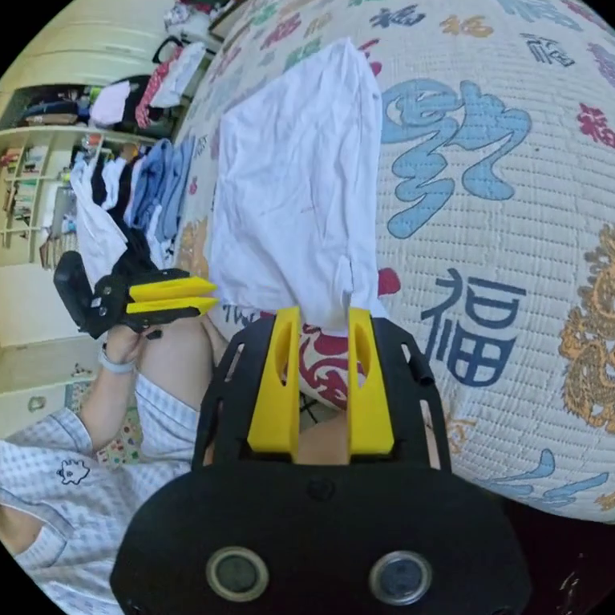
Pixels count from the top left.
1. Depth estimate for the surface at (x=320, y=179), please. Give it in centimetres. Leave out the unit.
21.1
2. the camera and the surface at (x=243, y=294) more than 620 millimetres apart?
Nope.
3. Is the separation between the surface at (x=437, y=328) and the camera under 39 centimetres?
Yep.
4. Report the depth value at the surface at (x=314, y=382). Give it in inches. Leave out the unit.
9.8
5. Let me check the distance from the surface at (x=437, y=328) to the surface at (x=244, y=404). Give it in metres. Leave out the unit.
0.154
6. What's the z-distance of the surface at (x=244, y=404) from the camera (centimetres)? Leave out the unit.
7.0
